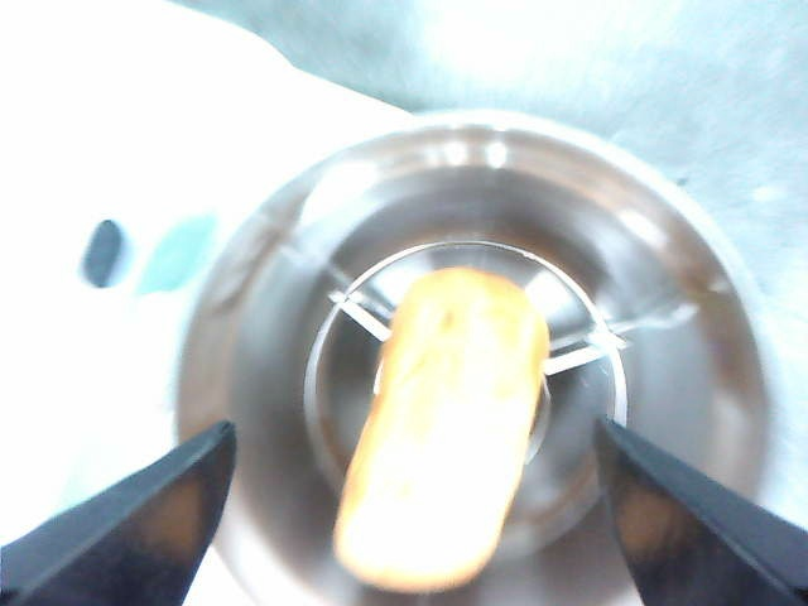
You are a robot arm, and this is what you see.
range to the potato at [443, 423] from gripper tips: 0.028 meters
